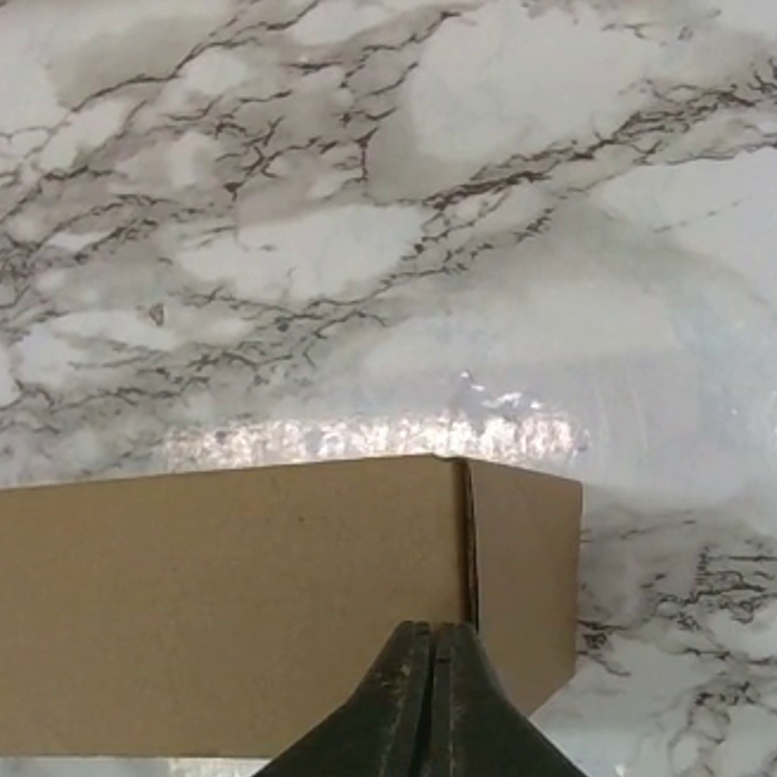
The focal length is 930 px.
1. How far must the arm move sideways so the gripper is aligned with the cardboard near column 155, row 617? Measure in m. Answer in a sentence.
It's 0.051 m to the left.
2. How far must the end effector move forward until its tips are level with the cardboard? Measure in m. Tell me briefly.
0.012 m more.
